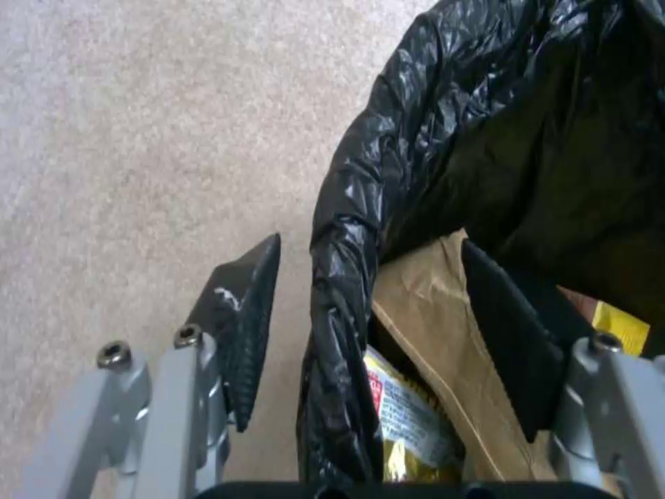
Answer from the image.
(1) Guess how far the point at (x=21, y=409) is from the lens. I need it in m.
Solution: 0.254
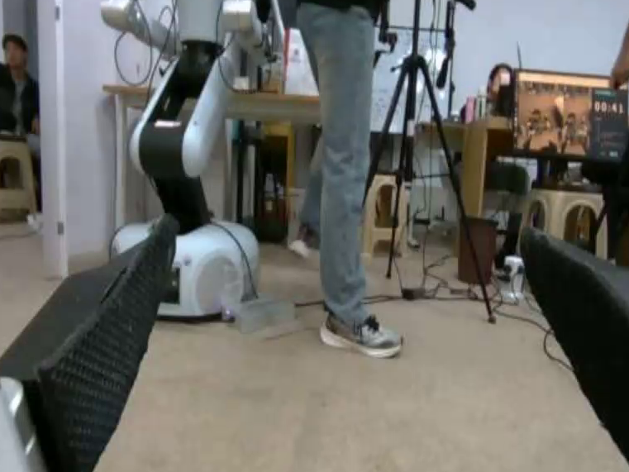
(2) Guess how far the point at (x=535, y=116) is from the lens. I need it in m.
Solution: 1.973
